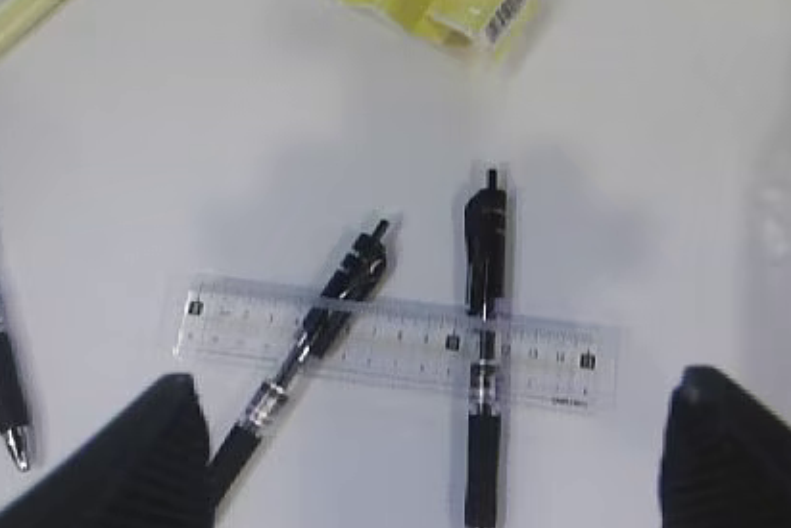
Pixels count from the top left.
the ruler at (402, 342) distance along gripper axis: 20 cm
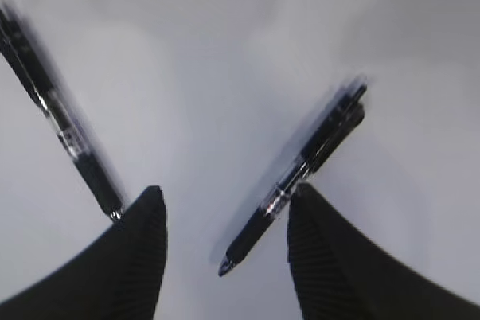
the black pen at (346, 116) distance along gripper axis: 9 cm
